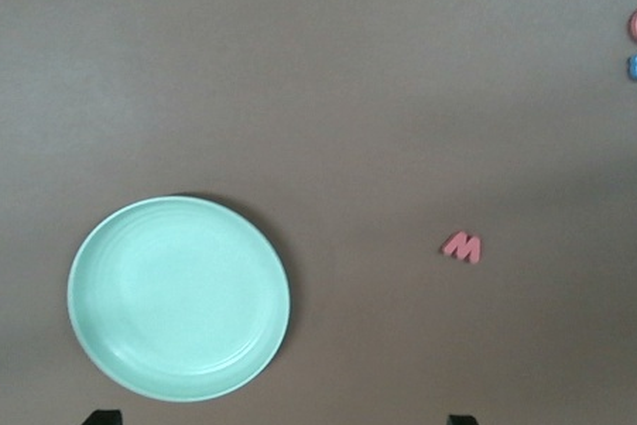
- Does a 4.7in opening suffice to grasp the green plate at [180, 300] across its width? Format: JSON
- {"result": false}
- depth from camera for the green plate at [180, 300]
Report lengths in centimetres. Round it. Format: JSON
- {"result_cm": 52}
